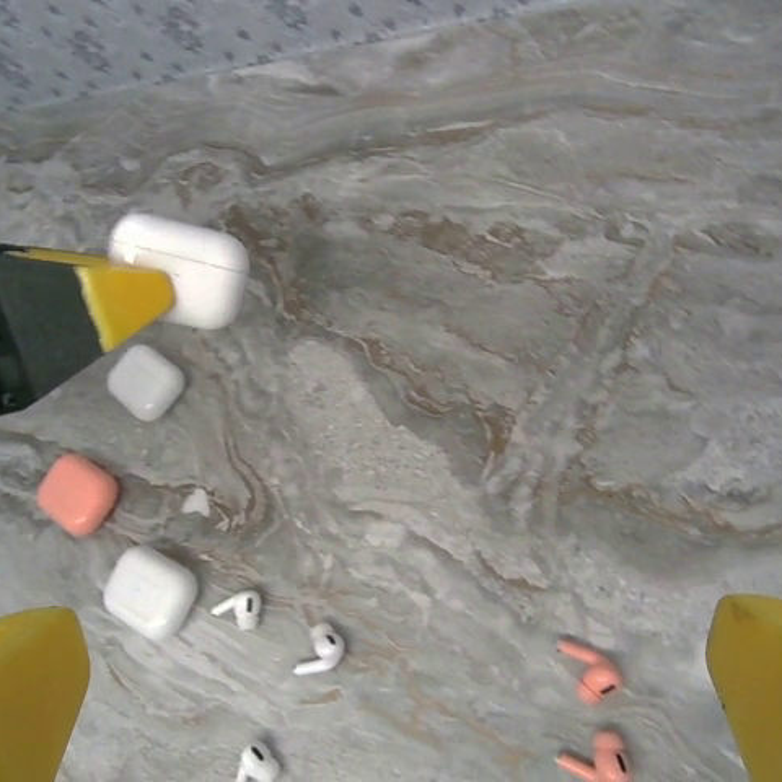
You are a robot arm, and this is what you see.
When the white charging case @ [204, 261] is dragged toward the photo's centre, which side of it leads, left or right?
right

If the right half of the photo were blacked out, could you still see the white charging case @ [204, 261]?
yes

